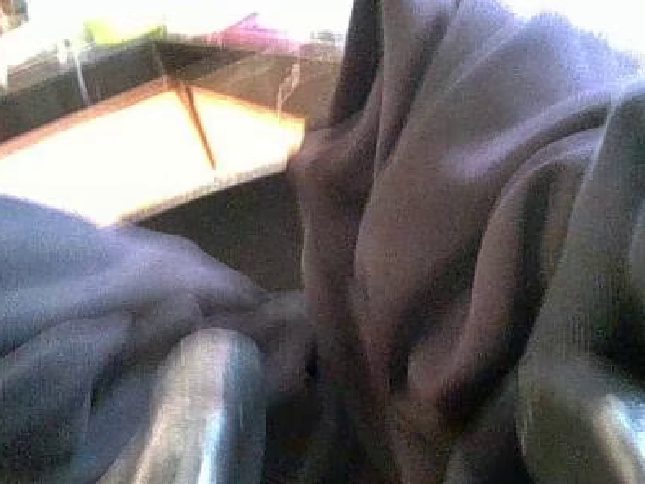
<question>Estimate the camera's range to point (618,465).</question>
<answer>The depth is 65 millimetres.</answer>
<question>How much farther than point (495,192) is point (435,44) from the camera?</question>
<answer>Just about 21 millimetres.</answer>
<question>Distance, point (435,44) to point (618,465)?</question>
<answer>Roughly 94 millimetres in a straight line.</answer>
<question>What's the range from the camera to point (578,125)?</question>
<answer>It's roughly 113 millimetres from the lens.</answer>
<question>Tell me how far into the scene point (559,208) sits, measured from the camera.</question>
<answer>101 millimetres, roughly.</answer>
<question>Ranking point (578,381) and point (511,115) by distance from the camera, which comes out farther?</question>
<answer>Point (511,115) is further away.</answer>
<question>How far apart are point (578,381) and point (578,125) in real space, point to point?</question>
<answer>approx 52 millimetres</answer>
